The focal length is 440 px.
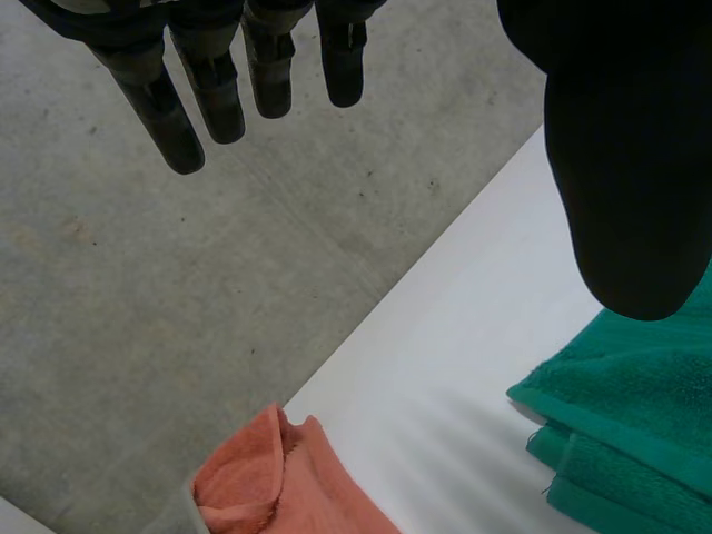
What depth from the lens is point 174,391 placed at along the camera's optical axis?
25.83 inches

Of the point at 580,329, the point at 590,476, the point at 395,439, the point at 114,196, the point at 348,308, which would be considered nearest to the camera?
the point at 590,476

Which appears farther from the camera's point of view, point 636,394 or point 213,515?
point 213,515

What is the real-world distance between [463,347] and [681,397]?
0.213 m

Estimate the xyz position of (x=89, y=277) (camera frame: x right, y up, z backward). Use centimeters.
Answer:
(-38.1, -1.0, -61.8)

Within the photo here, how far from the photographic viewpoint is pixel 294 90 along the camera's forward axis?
2.297 feet

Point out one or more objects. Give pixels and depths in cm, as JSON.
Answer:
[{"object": "orange cloth", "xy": [278, 480], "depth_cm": 40.5}]

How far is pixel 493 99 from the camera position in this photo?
0.817 meters

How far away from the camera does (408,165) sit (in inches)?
30.19

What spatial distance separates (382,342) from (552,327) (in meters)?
0.278

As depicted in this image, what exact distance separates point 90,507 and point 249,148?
0.580m

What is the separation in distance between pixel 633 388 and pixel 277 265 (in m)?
0.530

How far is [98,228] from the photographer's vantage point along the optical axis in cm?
62.0

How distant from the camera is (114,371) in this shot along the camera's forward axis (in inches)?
24.81

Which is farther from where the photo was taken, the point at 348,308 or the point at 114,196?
the point at 348,308

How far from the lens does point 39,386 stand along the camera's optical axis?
1.975ft

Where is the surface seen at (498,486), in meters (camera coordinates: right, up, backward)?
(0.096, -0.146, -0.293)

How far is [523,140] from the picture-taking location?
0.839m
